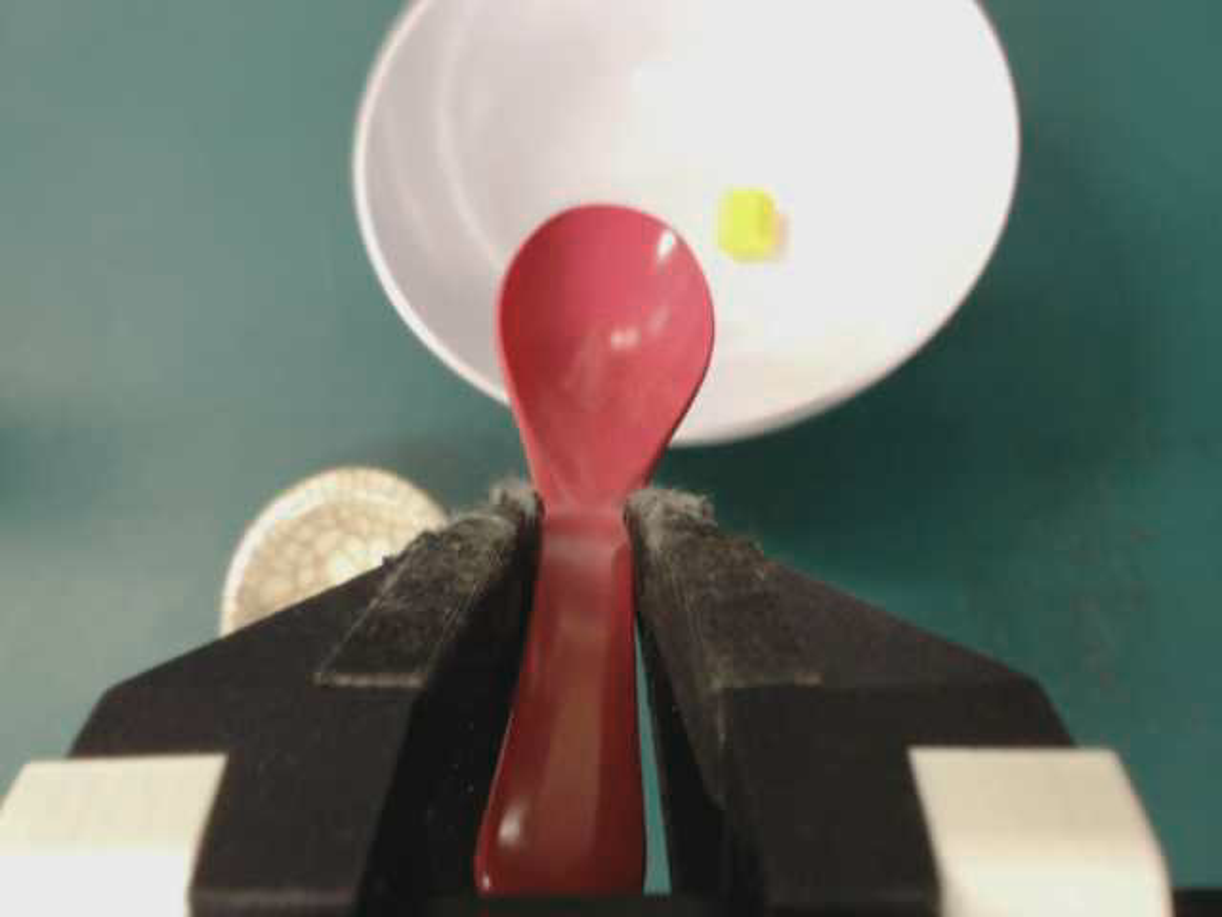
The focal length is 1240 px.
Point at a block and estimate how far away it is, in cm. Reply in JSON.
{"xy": [749, 224], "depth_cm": 34.0}
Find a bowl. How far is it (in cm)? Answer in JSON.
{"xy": [860, 115], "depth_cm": 33.7}
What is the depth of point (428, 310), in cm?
29.3
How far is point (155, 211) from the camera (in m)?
0.390
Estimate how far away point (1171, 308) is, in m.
0.345
